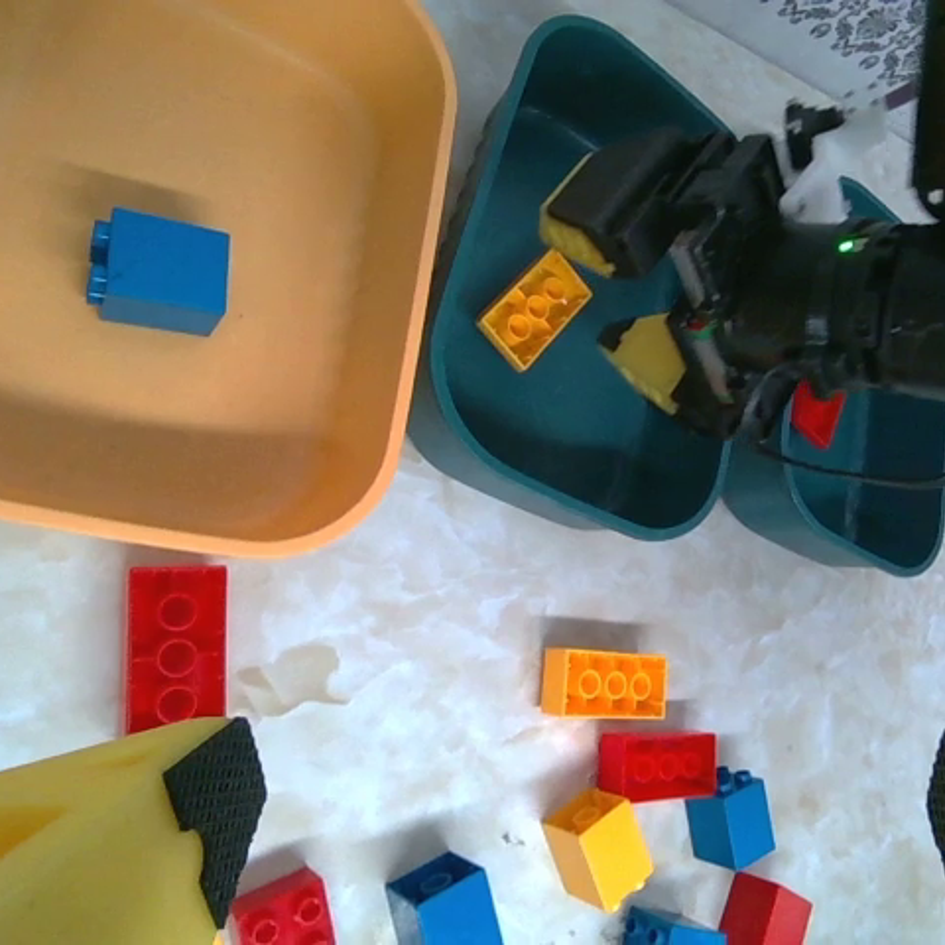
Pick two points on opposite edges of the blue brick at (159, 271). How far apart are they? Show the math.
True size ~ 4.0 cm
Opposite edges: (150, 328), (168, 219)
Apparent size = sqrt((168 - 150)**2 + (328 - 219)**2) = 110 px
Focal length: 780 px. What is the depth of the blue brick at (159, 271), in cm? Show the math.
Depth = focal length * true size / apparent size = 780 * 4.0 / 110 = 28.4 cm
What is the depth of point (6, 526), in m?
0.263
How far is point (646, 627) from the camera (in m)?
0.426
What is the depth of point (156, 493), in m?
0.289
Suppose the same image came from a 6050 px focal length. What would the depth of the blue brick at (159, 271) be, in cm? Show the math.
Depth = focal length * true size / apparent size = 6050 * 4.0 / 110 = 220.0 cm
